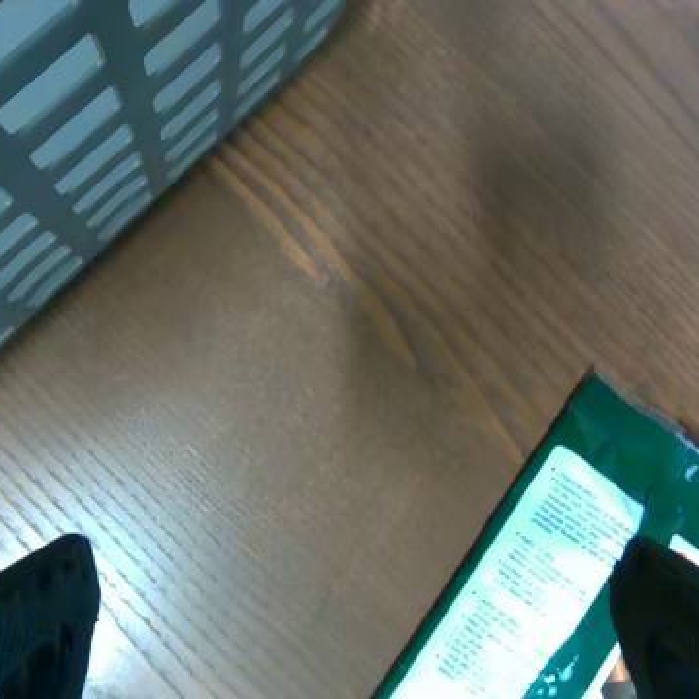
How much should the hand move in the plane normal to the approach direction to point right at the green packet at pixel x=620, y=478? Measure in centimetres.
right 12.9 centimeters, then down 11.6 centimeters

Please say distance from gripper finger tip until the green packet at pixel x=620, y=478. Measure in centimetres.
about 24.6 centimeters

